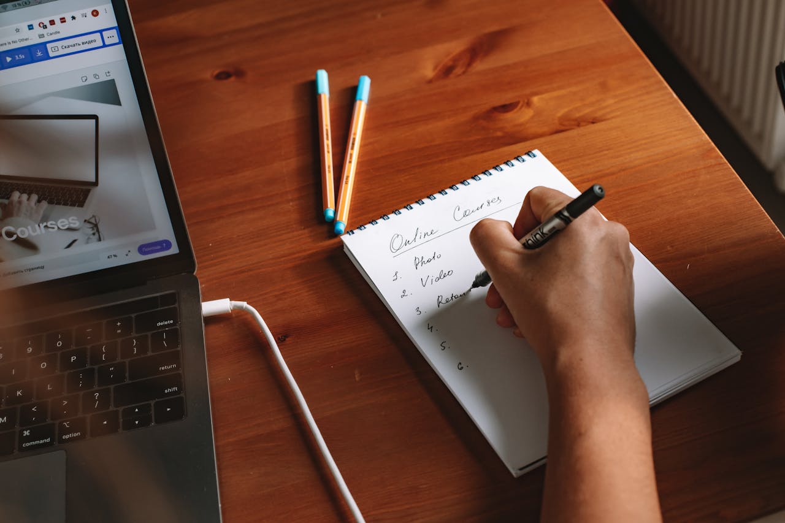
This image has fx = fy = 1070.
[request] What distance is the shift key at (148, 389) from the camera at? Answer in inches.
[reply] 26
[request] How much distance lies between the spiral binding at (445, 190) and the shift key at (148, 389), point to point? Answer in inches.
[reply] 10
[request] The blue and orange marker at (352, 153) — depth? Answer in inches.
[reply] 30
